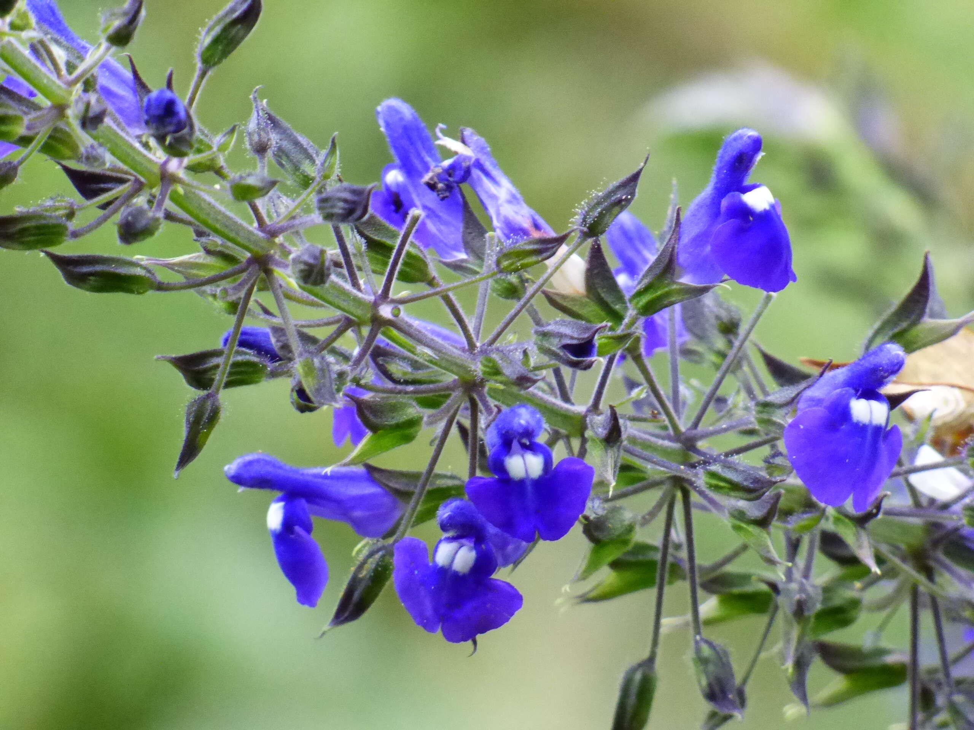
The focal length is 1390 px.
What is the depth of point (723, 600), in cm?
17.6
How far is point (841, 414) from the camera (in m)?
0.142
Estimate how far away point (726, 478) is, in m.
0.145
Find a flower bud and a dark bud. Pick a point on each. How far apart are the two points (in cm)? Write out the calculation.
Flower bud: at (716, 675), depth ≈ 16.0 cm
Dark bud: at (104, 273), depth ≈ 13.7 cm
Offset across the image ≈ 7.8 cm
Depth offset = 16.0 - 13.7 = 2.3 cm
Total distance = √(offset across the image² + depth offset²) = √(7.8² + 2.3²) = 8.1 cm
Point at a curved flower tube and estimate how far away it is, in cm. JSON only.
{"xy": [319, 502], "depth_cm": 15.8}
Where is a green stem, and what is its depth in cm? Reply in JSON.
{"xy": [731, 358], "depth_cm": 16.2}
